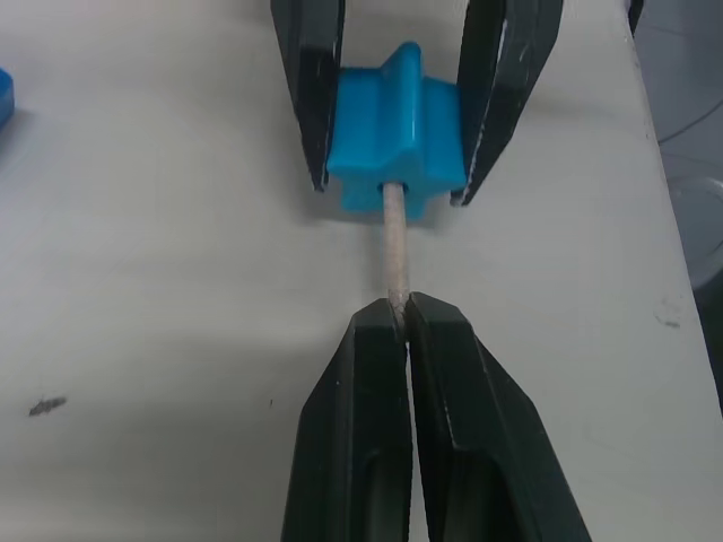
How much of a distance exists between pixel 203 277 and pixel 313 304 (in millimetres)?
30

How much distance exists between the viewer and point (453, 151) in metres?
0.11

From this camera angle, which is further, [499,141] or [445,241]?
[445,241]

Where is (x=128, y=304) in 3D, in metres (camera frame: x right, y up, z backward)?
(-0.059, -0.009, -0.112)

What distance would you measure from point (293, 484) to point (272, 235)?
0.07m

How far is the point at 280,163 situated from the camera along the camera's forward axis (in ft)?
0.43

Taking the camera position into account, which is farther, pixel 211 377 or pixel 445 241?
pixel 445 241

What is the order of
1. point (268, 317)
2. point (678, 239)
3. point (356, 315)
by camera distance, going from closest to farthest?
1. point (356, 315)
2. point (268, 317)
3. point (678, 239)

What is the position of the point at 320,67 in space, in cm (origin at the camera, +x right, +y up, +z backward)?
(-0.9, 4.3, -9.5)

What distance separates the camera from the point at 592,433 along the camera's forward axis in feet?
0.37

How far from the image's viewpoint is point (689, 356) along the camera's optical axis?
0.12m

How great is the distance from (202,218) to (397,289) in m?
0.06

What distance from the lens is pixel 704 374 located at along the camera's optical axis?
0.12m

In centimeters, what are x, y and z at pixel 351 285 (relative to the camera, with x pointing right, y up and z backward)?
(-0.3, -0.4, -11.9)

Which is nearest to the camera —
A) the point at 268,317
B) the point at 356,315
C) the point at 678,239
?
the point at 356,315

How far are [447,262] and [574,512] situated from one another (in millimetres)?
78

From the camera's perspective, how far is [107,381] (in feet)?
0.34

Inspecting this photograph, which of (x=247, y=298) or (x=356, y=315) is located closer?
(x=356, y=315)

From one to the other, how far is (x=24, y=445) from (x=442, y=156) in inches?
4.53

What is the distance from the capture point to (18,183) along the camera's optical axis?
123 mm

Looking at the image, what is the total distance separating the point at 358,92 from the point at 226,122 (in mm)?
51

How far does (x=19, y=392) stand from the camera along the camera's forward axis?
102mm

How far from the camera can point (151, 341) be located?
0.356 ft
